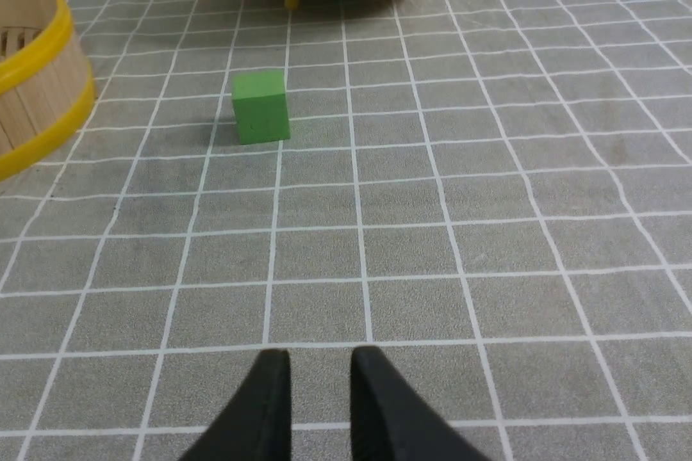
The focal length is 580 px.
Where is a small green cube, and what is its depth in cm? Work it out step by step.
Location: (257, 93)
Opposite edges: (256, 72), (264, 141)
Size in pixels = sqrt((264 - 256)^2 + (141 - 72)^2) = 69 px
True size: about 4.6 cm
Distance from the camera = focal length * true size / size in pixels = 580 * 4.6 / 69 = 38.7 cm
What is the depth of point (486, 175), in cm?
34.4
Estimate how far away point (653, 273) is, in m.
0.279
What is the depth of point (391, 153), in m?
0.369
